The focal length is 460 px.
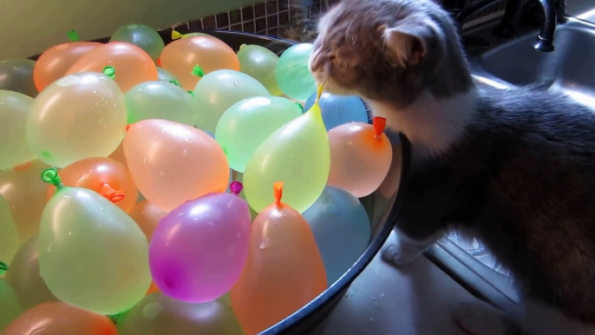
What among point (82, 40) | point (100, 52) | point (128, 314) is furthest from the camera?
point (82, 40)

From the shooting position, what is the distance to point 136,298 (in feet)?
1.49

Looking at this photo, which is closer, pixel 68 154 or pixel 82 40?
pixel 68 154

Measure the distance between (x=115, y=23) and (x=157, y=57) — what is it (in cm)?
14

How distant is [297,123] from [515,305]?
420mm

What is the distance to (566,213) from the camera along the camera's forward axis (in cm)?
60

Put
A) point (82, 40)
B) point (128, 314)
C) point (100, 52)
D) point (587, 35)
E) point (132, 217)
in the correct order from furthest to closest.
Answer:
point (587, 35), point (82, 40), point (100, 52), point (132, 217), point (128, 314)

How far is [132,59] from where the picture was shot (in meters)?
0.68

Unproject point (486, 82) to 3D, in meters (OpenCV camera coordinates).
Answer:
(0.43, -0.19, 1.06)

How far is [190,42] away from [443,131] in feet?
1.39

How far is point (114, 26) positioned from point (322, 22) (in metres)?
0.44

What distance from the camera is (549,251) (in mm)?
617

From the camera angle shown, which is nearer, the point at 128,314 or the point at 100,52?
the point at 128,314

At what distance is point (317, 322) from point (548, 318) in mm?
386

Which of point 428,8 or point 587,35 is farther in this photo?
point 587,35

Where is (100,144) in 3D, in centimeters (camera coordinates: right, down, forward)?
(-24, -3, 57)

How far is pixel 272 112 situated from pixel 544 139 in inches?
15.1

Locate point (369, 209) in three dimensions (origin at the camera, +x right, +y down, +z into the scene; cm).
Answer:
(10, 6, 63)

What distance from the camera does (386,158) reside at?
57 cm

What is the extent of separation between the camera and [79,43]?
2.43ft

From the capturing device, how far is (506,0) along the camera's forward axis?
1.34m

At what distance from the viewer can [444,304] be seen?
24.7 inches

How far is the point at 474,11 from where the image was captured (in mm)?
1104
